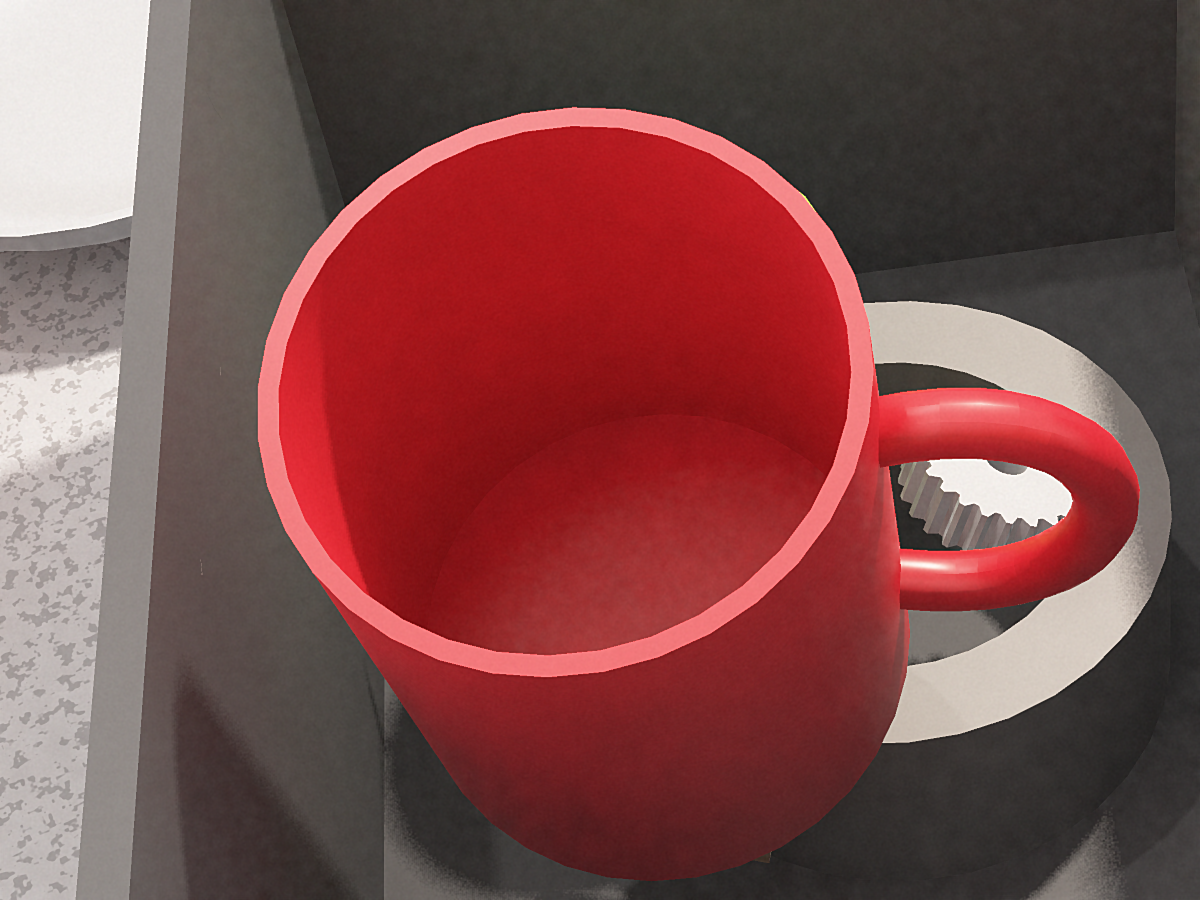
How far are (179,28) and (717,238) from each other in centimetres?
11.9

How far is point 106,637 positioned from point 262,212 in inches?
5.84

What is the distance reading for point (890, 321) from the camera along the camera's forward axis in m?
0.585

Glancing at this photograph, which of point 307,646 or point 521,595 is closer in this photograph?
point 521,595

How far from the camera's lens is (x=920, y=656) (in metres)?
0.589

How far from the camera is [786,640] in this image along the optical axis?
393 mm

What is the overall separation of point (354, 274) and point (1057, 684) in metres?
0.176

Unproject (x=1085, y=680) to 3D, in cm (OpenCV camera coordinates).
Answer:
(9.0, 4.3, 52.4)

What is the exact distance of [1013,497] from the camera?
531mm

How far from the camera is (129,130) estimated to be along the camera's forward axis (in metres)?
0.728

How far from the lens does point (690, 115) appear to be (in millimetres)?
620

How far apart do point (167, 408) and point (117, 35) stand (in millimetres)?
337

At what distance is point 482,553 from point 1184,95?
8.21 inches

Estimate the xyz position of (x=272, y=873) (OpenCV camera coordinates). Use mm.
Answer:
(-54, 70, 469)

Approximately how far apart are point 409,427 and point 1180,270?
0.253 meters

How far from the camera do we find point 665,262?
0.442 metres

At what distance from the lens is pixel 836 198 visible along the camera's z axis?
0.642 meters

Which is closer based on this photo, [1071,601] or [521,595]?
[521,595]

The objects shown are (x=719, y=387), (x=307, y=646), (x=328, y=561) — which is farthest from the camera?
(x=307, y=646)

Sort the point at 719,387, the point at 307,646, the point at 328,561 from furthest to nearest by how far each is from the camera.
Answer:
the point at 307,646 → the point at 719,387 → the point at 328,561

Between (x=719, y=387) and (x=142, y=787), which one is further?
(x=719, y=387)

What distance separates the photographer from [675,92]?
61.5 centimetres

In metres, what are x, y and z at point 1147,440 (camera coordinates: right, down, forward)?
(0.107, -0.002, 0.555)
